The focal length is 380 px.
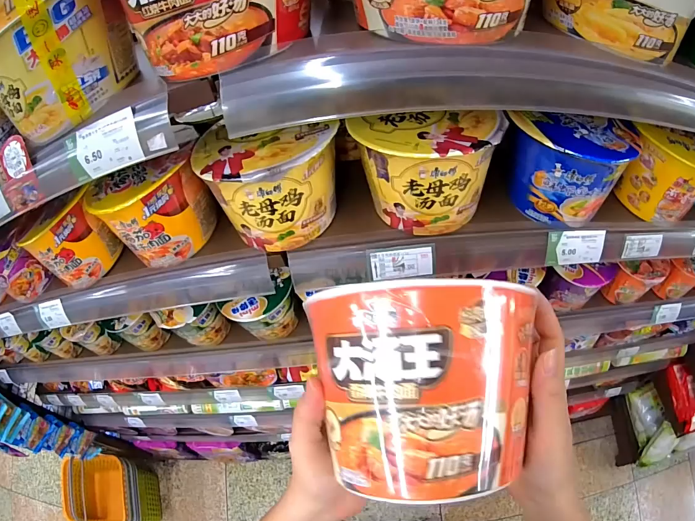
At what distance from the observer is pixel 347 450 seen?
0.179 m

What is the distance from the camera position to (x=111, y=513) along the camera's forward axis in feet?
3.733

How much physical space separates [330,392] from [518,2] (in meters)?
0.255

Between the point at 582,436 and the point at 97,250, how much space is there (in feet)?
5.505

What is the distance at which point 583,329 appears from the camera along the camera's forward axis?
0.560m

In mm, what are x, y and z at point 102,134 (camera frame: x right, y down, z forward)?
(-173, -94, 217)

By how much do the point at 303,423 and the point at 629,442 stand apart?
1541 millimetres

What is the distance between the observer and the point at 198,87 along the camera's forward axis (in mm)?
214

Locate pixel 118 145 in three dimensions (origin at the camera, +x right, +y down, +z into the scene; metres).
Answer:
(-0.159, -0.084, 0.222)

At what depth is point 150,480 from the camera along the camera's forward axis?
1235 millimetres

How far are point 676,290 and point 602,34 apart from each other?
0.481 meters

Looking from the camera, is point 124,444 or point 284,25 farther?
point 124,444

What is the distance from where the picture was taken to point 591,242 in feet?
1.117

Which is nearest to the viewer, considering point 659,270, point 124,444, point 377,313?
point 377,313

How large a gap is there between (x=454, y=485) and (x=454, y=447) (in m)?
0.021

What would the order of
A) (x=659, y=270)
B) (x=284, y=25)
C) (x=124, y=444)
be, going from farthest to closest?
1. (x=124, y=444)
2. (x=659, y=270)
3. (x=284, y=25)

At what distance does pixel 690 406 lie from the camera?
0.770 metres

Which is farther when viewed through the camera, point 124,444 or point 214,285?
point 124,444

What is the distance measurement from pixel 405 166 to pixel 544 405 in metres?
0.198

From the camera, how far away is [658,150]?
0.900 feet

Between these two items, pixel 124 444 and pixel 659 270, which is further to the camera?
pixel 124 444

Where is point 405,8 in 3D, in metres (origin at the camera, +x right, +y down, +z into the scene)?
(0.027, -0.147, 0.184)

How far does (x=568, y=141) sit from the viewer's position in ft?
0.882
